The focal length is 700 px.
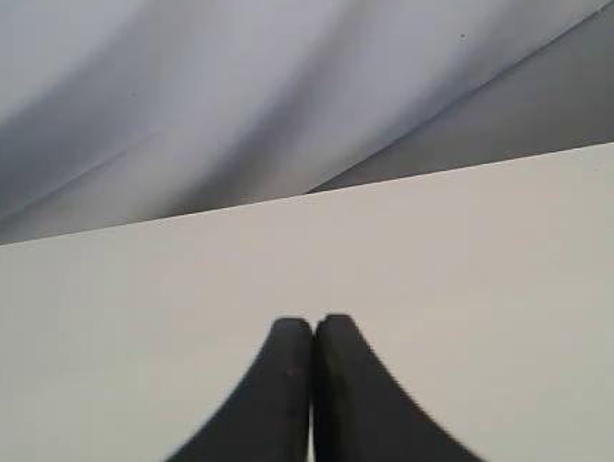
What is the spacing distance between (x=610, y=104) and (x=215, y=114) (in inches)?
21.42

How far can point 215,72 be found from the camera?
0.925 m

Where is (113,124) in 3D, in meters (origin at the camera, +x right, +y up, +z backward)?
(-0.265, 0.145, -0.957)

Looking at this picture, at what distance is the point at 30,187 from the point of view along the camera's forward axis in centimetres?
98.3

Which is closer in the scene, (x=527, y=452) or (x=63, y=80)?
(x=527, y=452)

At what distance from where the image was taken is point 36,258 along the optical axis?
2.341ft

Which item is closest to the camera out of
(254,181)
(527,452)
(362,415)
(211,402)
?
(362,415)

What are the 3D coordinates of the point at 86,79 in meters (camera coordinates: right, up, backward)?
(-0.290, 0.200, -0.919)

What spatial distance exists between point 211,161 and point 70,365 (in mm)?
499

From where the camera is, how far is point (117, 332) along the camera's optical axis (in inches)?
21.94

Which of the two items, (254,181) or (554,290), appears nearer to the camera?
(554,290)

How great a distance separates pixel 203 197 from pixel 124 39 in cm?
24.3

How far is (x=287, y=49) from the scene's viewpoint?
0.915 meters

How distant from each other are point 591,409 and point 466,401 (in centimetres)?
6.6

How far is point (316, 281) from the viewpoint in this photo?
1.841 feet

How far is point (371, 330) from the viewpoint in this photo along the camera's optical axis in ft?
1.599

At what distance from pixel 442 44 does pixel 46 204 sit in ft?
1.953

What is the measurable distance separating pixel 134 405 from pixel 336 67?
1.928 feet

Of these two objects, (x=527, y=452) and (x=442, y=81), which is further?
(x=442, y=81)

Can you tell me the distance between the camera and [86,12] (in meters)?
0.885

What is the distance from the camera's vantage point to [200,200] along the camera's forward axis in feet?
3.334

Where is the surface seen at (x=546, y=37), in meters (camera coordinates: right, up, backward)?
(0.317, 0.256, -0.925)

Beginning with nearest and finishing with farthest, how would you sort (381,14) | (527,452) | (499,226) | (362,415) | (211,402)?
(362,415)
(527,452)
(211,402)
(499,226)
(381,14)
